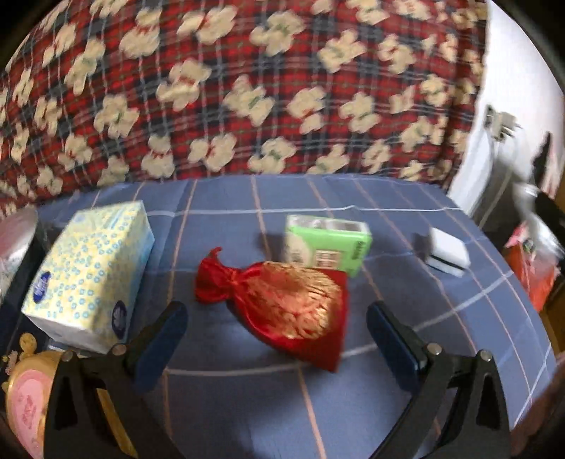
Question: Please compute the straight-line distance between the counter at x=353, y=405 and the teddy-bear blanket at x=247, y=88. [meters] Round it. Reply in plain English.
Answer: From the counter at x=353, y=405 to the teddy-bear blanket at x=247, y=88 it is 0.37 meters.

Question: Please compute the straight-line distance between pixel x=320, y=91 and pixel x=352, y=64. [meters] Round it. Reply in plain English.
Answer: From pixel x=320, y=91 to pixel x=352, y=64 it is 0.08 meters.

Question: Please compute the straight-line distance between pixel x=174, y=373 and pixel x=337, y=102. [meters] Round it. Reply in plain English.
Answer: From pixel x=174, y=373 to pixel x=337, y=102 it is 0.39 meters.

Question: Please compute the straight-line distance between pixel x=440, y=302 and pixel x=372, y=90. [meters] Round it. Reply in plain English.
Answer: From pixel x=440, y=302 to pixel x=372, y=90 it is 0.33 meters.

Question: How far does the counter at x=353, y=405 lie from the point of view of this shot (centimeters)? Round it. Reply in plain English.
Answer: The z-distance from the camera to the counter at x=353, y=405 is 11 centimeters.

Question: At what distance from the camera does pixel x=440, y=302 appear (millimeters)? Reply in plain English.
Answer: Measured from the camera, pixel x=440, y=302 is 173 millimeters away.

